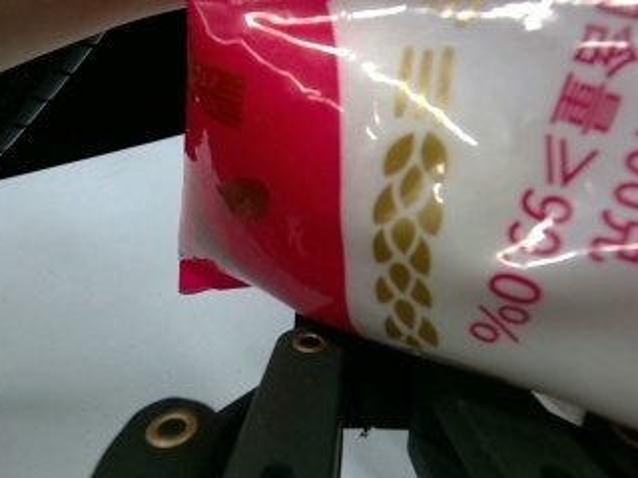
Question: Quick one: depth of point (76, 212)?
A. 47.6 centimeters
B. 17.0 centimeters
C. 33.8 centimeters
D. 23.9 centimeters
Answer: C. 33.8 centimeters

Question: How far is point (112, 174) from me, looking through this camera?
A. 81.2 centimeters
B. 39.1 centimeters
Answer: B. 39.1 centimeters

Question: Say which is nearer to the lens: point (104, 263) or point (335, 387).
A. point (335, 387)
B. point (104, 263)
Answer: A. point (335, 387)

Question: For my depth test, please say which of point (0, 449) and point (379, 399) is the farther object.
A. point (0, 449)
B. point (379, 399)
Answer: A. point (0, 449)

